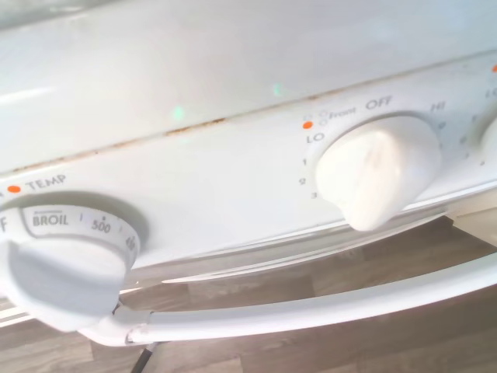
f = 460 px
gripper opening for the burner knob located at [377, 170] (m): 0.05
estimated depth of the burner knob located at [377, 170] (m): 0.17
distance between the burner knob located at [377, 170] and the oven TEMP knob located at [65, 263] (m): 0.12
